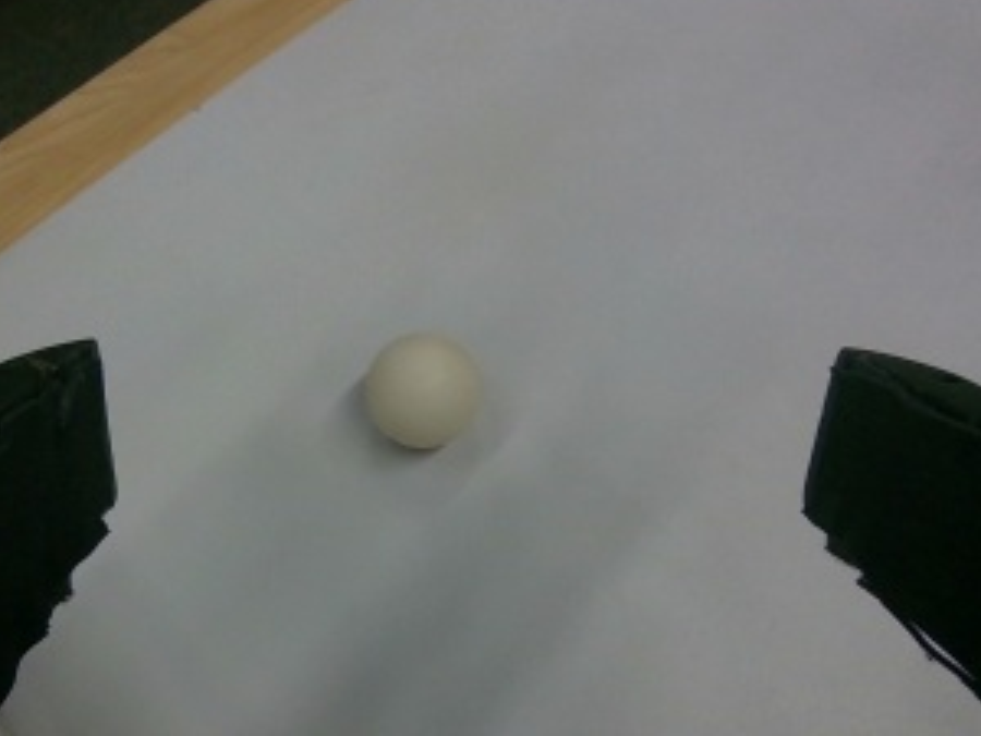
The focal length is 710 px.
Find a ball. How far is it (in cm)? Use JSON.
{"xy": [423, 374], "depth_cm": 23.4}
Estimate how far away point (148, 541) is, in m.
0.253
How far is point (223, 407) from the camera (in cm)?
27.7
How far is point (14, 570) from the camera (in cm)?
7.0
